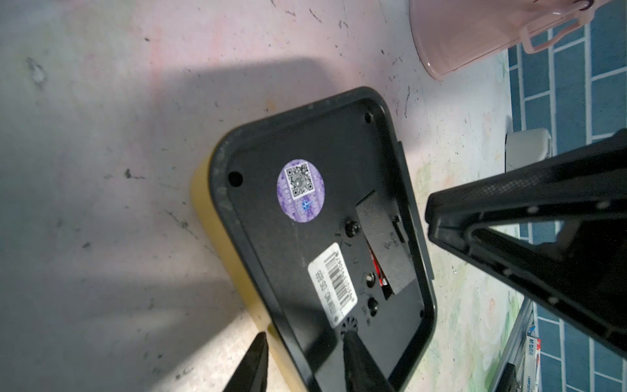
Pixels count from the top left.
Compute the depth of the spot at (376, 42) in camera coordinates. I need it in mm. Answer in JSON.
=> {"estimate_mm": 168}
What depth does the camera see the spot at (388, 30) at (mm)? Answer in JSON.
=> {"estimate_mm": 177}
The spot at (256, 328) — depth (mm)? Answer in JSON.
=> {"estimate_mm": 110}
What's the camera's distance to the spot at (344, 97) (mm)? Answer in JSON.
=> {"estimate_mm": 99}
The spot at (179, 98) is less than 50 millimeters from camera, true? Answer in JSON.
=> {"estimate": false}
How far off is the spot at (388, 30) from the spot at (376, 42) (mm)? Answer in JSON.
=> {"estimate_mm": 22}
